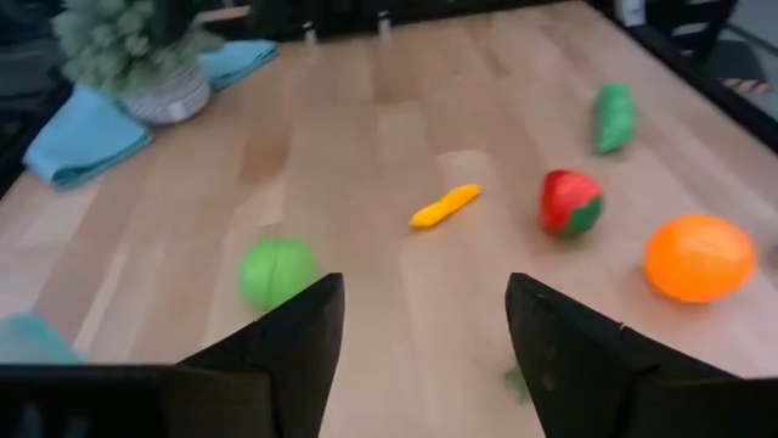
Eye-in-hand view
[request] Verify: TCP axis passes within 4.9 cm of the red strawberry. Reply YES or NO.
[reply] NO.
